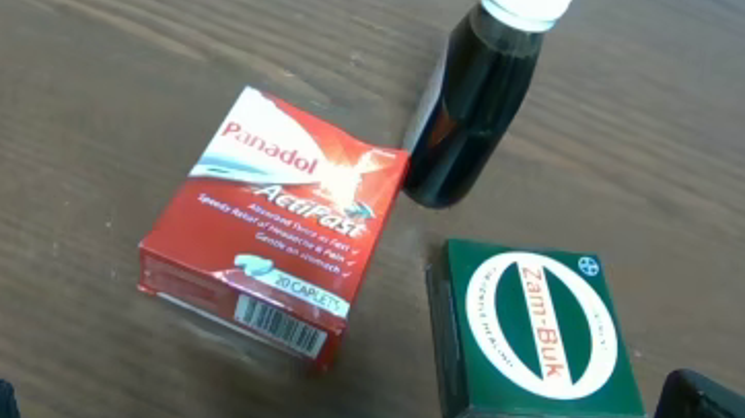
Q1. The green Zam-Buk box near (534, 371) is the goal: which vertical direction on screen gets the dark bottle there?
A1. down

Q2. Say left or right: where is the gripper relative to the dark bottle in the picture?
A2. left

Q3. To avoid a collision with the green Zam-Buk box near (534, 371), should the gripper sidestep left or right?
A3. left

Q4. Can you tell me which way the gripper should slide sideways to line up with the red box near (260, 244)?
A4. left

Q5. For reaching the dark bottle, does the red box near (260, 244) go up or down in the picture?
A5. up

